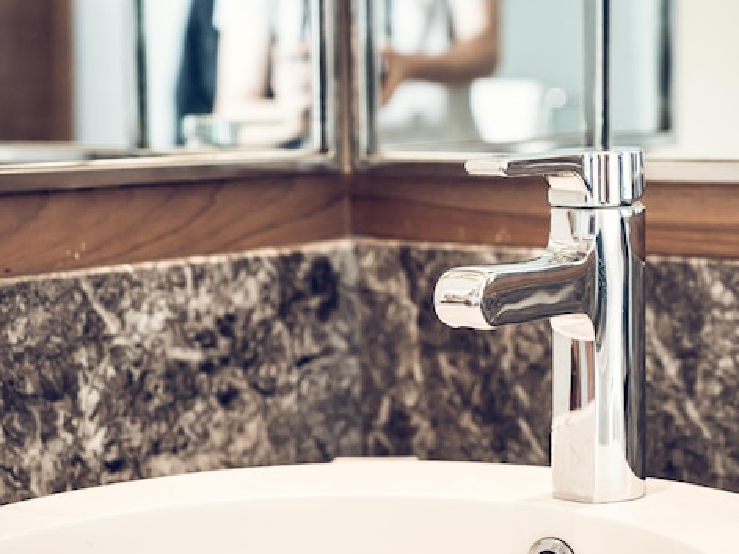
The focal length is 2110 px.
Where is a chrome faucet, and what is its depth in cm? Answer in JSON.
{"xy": [576, 314], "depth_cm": 103.8}
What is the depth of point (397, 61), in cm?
134.2
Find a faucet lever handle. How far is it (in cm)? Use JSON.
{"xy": [576, 174], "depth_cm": 102.5}
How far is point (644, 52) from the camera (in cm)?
138.1
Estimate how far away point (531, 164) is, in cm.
100.5
